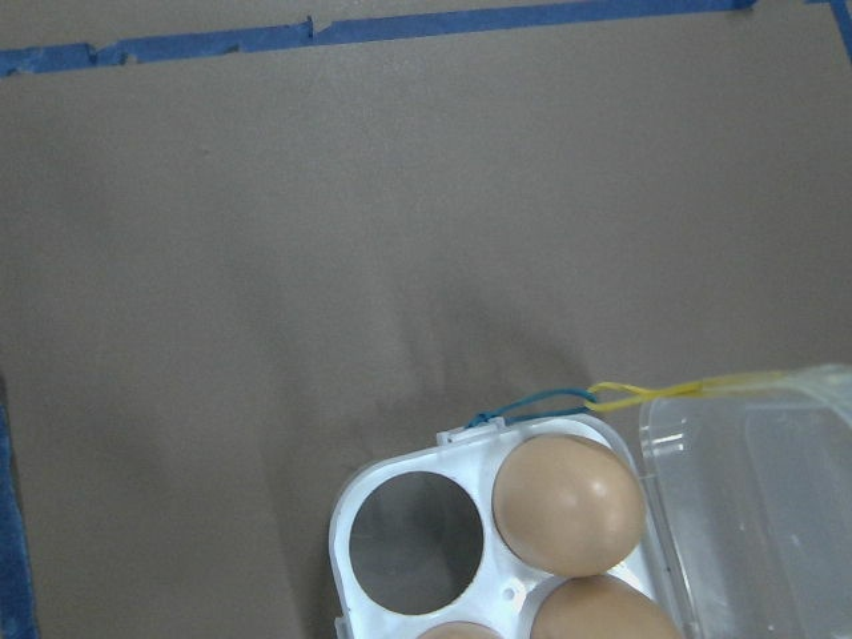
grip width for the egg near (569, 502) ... 4.5 cm
